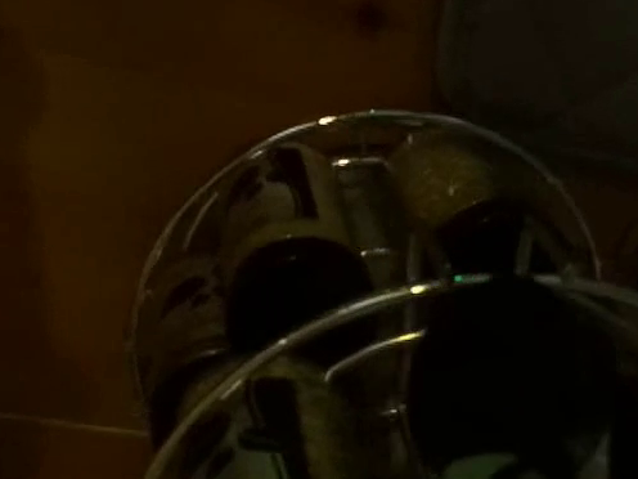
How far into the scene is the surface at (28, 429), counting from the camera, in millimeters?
400 mm, roughly.
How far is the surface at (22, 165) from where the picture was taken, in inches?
Roughly 13.9 in.
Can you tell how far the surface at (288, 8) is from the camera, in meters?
0.341 m, roughly.
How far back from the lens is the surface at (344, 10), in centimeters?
Approximately 34.3 cm.
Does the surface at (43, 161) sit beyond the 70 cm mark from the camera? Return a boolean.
false
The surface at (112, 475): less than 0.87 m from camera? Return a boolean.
true
